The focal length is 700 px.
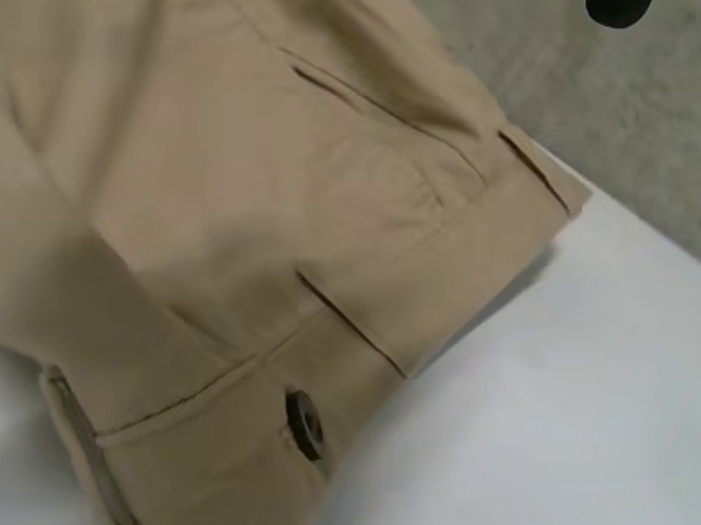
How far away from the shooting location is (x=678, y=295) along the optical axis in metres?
0.522

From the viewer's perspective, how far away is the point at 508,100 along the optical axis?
26.22 inches

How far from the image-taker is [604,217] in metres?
0.585

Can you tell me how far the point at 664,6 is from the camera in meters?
0.581

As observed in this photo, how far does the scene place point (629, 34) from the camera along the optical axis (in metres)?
0.599

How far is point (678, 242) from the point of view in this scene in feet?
2.015

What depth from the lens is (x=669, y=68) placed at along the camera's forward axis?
58.9 cm

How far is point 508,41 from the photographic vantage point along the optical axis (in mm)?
656

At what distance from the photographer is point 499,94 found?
0.669 meters
